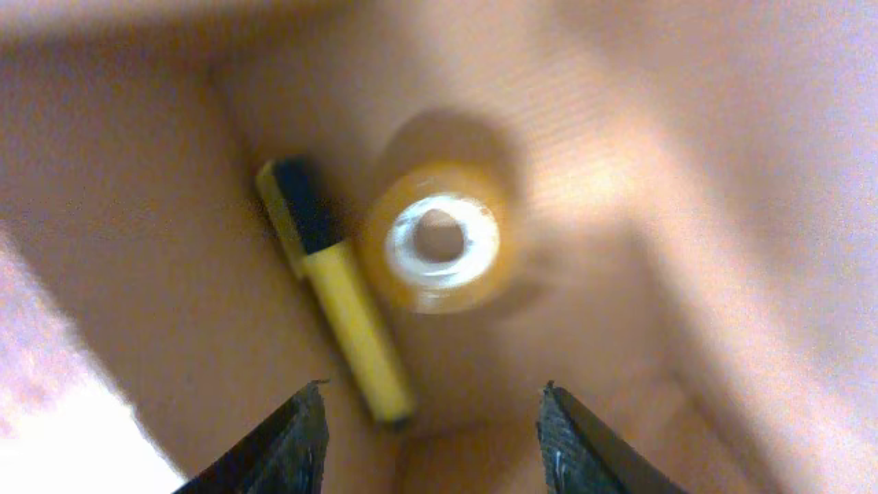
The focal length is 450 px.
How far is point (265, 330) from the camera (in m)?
0.148
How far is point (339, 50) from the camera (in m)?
0.159
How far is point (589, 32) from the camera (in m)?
0.151
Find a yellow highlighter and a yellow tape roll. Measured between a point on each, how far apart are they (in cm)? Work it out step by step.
Yellow highlighter: at (318, 251), depth ~ 16.7 cm
Yellow tape roll: at (434, 287), depth ~ 17.0 cm
Gap across the image ~ 4.5 cm
Depth gap = 17.0 - 16.7 = 0.3 cm
Distance = sqrt(gap across the image**2 + depth gap**2) = sqrt(4.5**2 + 0.3**2) = 4.5 cm
